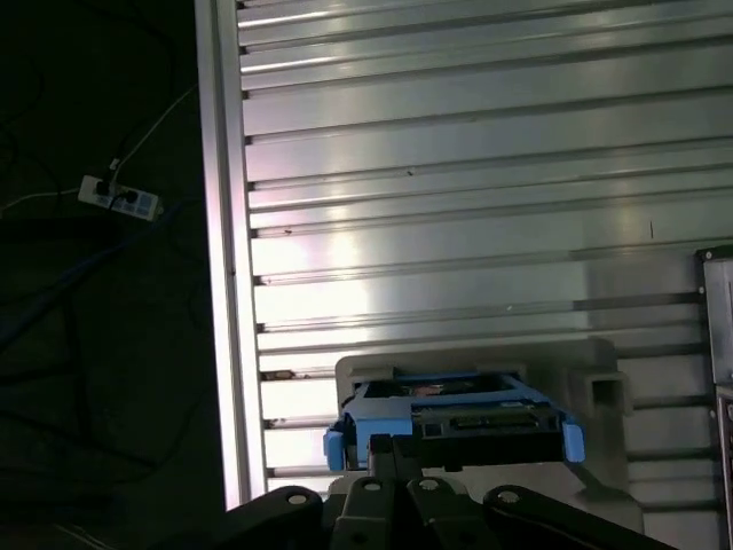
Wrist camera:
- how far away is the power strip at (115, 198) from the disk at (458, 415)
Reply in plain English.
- From the disk at (458, 415) to the power strip at (115, 198) it is 1307 millimetres.
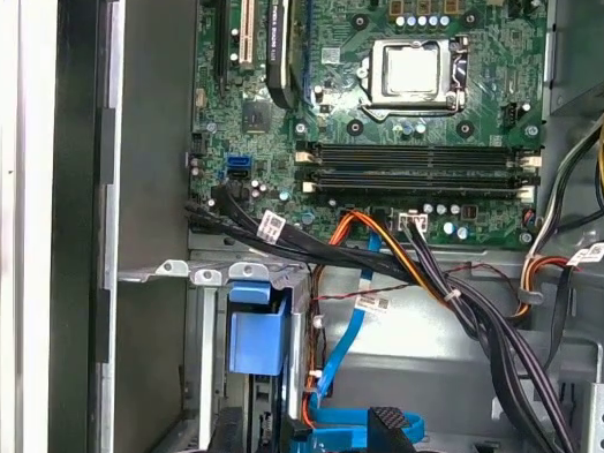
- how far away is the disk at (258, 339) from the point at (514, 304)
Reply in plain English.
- From the point at (514, 304) to the disk at (258, 339) it is 215 millimetres.
